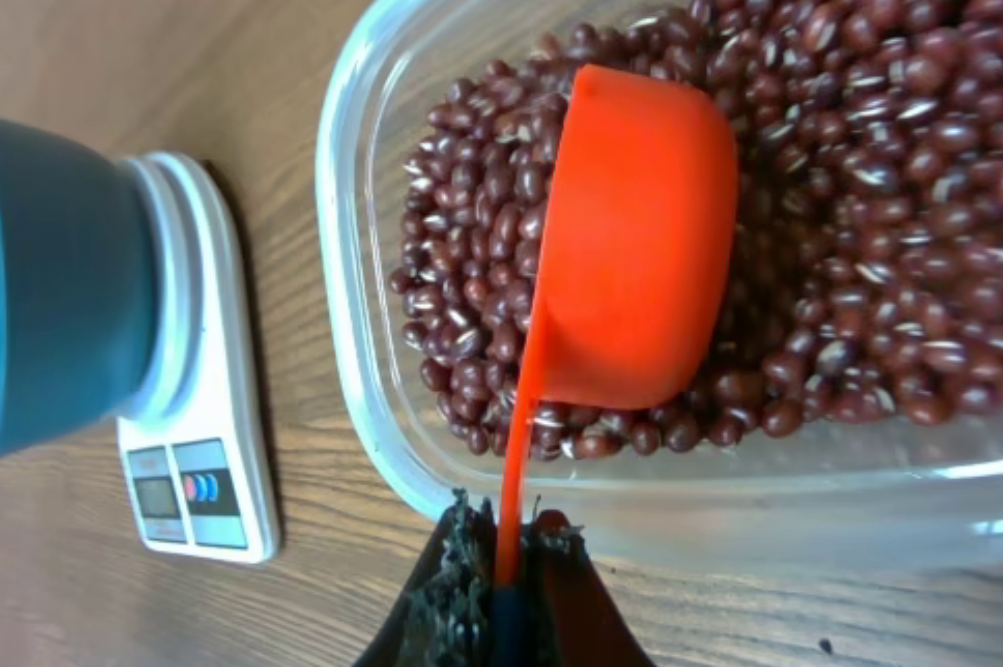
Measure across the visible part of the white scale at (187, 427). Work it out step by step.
Physical size ~ 21.1 cm
Edge pixels: (151, 154), (208, 558)
Apparent size = sqrt((208 - 151)**2 + (558 - 154)**2) = 408 px
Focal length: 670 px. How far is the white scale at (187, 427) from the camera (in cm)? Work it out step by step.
Depth = focal length * physical size / apparent size = 670 * 21.1 / 408 = 34.6 cm
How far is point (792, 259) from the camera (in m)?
0.129
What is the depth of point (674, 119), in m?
0.109
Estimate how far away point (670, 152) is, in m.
0.106
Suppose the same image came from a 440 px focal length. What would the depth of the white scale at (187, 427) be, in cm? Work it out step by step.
Depth = focal length * physical size / apparent size = 440 * 21.1 / 408 = 22.8 cm
